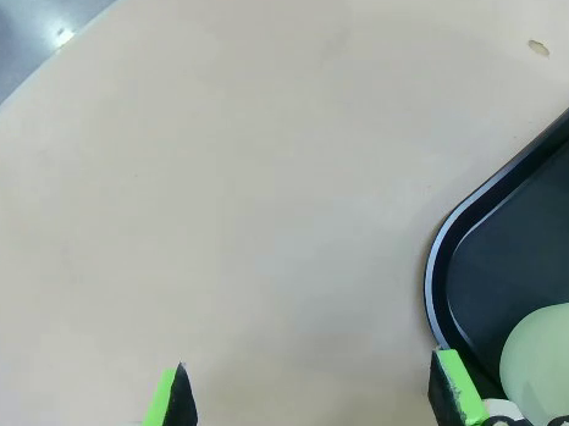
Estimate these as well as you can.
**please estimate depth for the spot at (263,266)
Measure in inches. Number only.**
9.8

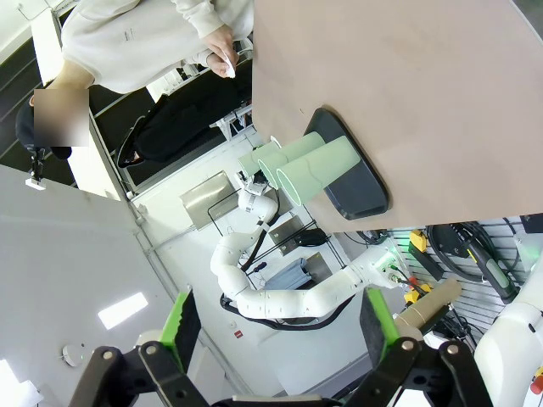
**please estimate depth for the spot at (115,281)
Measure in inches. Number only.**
108.2

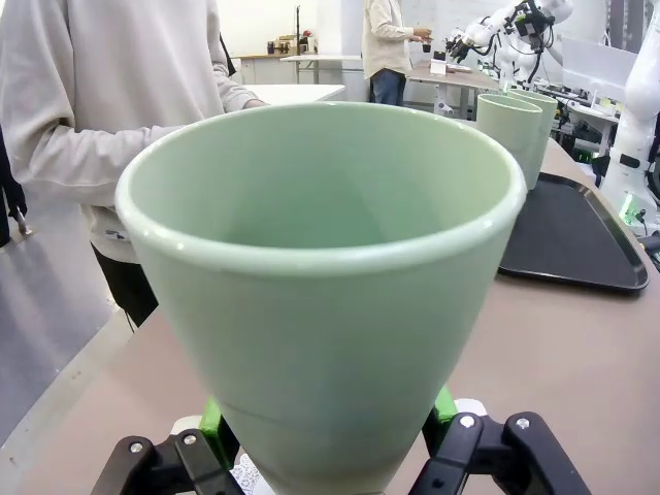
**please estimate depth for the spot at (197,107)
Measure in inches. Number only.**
20.8

